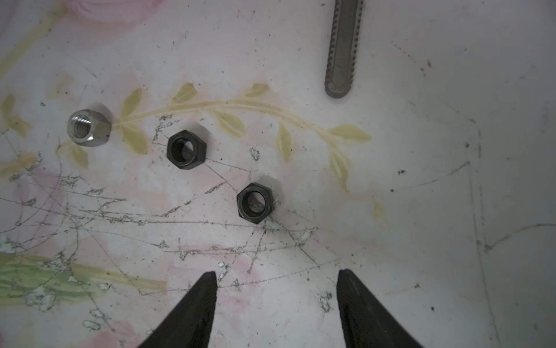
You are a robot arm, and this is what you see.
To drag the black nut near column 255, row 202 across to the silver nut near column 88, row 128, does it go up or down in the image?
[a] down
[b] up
b
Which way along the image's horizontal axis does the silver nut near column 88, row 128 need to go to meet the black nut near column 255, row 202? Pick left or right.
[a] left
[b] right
b
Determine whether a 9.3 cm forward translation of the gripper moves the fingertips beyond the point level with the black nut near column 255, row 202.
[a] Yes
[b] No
a
